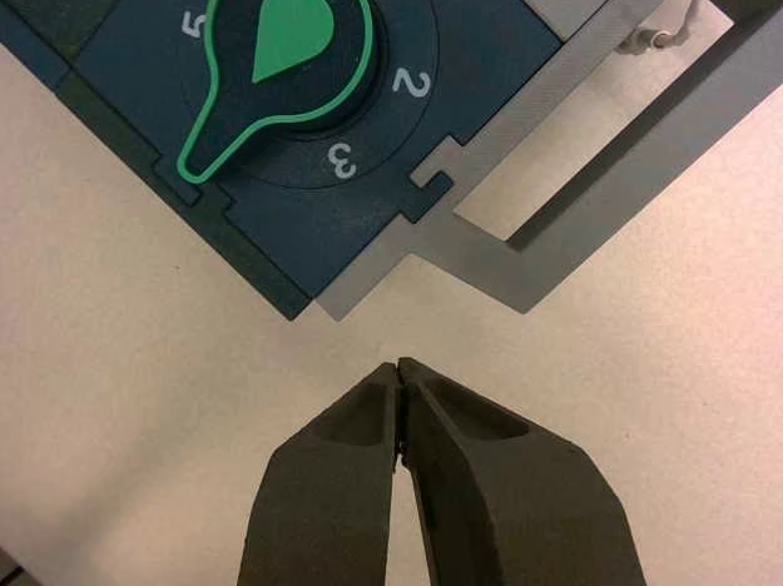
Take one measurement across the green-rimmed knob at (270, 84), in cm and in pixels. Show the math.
Actual size: about 3.8 cm
Opposite edges: (211, 84), (367, 84)
Size in pixels = 367 - 211 = 156 px
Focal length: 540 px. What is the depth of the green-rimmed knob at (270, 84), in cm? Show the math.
Distance from the camera = focal length * actual size / size in pixels = 540 * 3.8 / 156 = 13.2 cm
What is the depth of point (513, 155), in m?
0.229
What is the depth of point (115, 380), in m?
0.272
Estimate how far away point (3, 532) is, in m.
0.300
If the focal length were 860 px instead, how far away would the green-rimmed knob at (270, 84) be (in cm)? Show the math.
Distance from the camera = focal length * actual size / size in pixels = 860 * 3.8 / 156 = 20.9 cm
